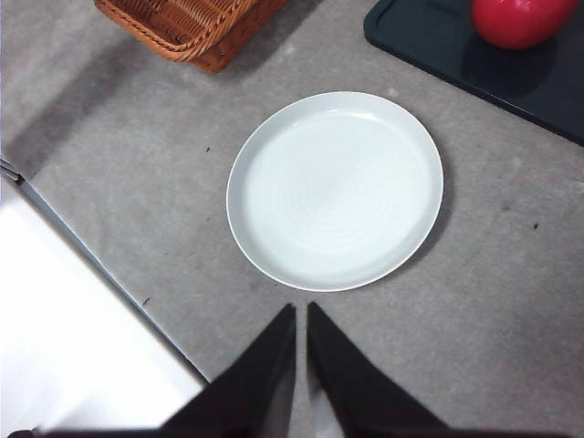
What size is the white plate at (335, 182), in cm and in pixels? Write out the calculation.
Actual size ≈ 18.5 cm
Edge pixels: (227, 191), (442, 191)
Apparent size = 442 - 227 = 215 px
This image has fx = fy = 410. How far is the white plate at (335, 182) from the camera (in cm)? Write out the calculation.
Depth = focal length · actual size / apparent size = 410 · 18.5 / 215 = 35.3 cm
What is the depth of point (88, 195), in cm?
43.8
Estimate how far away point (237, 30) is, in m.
0.421
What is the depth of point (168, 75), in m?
0.469
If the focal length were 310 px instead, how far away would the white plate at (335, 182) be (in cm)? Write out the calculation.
Depth = focal length · actual size / apparent size = 310 · 18.5 / 215 = 26.7 cm
